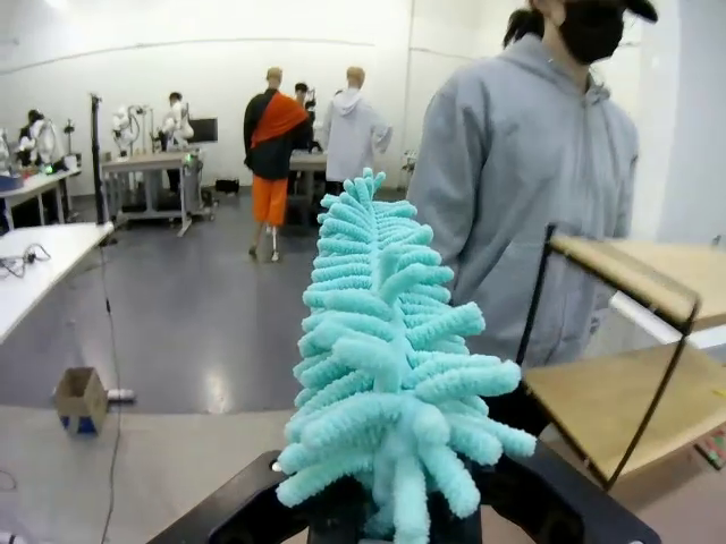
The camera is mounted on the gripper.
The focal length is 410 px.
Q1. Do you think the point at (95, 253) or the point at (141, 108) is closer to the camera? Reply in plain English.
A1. Between the point at (95, 253) and the point at (141, 108), the one closer to the camera is the point at (95, 253).

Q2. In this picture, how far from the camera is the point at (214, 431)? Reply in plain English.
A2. Looking through the camera, the point at (214, 431) is about 5.5 feet away.

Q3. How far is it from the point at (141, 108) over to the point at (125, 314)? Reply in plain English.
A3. The segment joining the point at (141, 108) and the point at (125, 314) has a length of 11.8 feet.

